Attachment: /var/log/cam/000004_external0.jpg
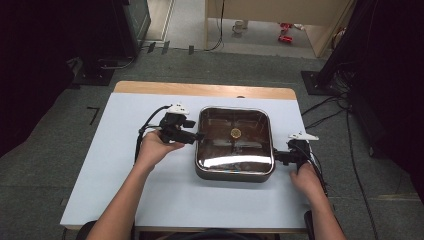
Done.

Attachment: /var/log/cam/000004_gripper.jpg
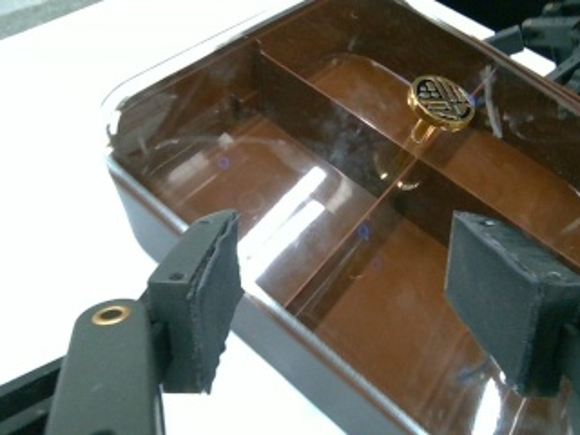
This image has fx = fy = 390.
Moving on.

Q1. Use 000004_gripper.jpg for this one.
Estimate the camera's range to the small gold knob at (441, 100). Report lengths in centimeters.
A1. 19.1cm

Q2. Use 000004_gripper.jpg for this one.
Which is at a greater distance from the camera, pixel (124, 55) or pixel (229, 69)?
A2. pixel (124, 55)

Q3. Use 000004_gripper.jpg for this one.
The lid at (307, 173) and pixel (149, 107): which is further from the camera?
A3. the lid at (307, 173)

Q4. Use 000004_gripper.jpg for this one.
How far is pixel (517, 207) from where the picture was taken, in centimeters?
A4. 27.0cm

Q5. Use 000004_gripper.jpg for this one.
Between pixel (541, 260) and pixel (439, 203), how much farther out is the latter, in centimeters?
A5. 16.1cm

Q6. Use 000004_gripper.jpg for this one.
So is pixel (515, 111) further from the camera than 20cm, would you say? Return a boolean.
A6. true

